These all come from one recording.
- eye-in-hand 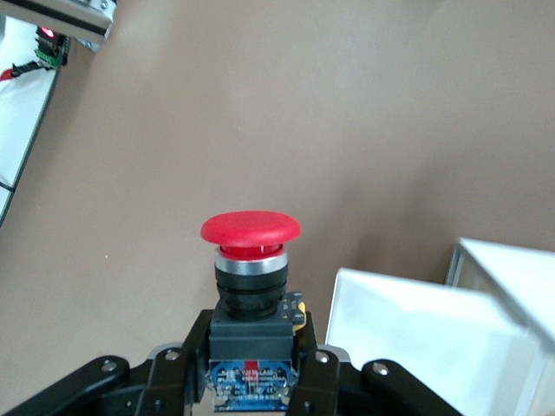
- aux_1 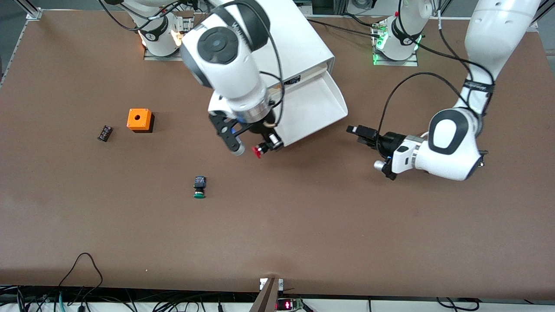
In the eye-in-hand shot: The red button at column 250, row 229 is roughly four centimetres across.
